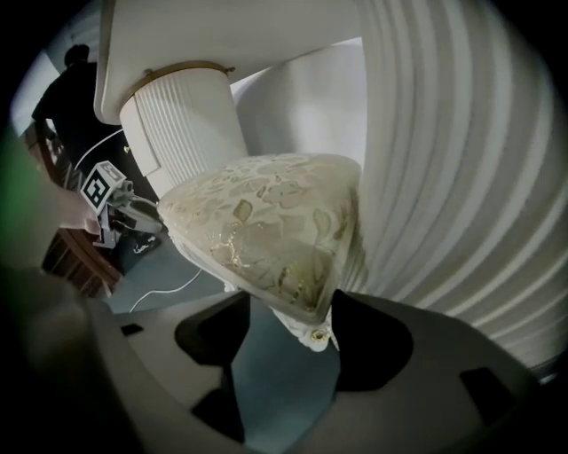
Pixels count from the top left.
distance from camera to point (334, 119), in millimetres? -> ~367 mm
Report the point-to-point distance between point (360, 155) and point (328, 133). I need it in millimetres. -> ~137 mm
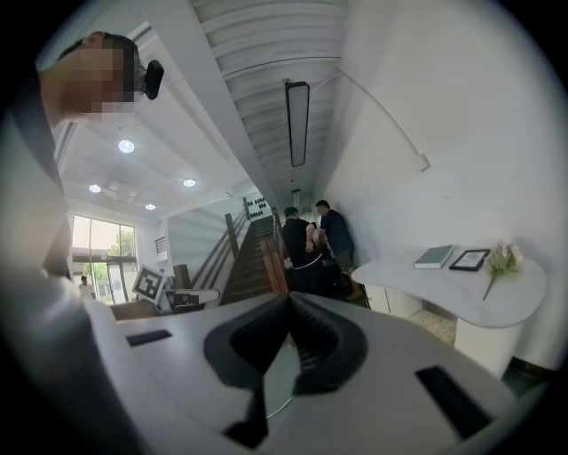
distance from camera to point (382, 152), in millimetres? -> ~953 mm
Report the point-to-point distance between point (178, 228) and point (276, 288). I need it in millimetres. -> ~1974 mm
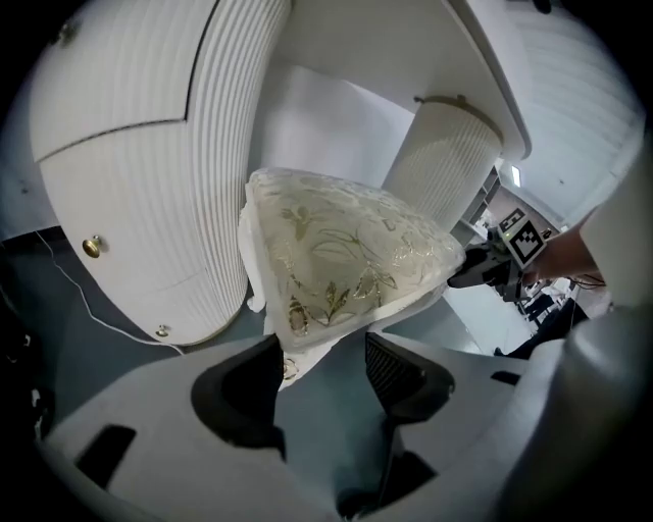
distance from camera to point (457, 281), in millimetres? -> ~226 mm
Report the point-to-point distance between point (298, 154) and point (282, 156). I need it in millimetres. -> ~54 mm
